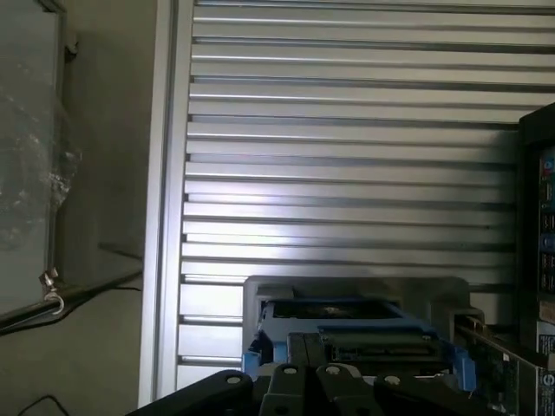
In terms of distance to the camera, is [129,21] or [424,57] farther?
[129,21]

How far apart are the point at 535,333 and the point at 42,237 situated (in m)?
1.221

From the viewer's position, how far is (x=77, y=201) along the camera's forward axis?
1.200m

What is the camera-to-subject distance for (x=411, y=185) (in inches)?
13.11

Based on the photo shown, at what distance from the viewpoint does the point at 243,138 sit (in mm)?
341

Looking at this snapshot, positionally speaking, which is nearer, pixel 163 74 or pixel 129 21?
pixel 163 74

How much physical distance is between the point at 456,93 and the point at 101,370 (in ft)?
4.340

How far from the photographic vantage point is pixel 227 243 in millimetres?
336

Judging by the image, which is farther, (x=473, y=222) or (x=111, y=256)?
(x=111, y=256)

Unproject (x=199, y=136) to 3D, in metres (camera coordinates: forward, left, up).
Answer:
(0.343, 0.078, 0.076)

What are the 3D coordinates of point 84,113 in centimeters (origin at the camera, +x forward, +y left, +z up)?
(121.9, 69.4, 35.7)

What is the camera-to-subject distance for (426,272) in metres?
0.329

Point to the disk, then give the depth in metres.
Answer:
(347, 322), 0.218 metres

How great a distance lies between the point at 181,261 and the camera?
13.26 inches

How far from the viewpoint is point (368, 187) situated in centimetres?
33.4

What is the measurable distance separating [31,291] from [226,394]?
1.229m

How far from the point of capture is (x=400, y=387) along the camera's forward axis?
10.2cm
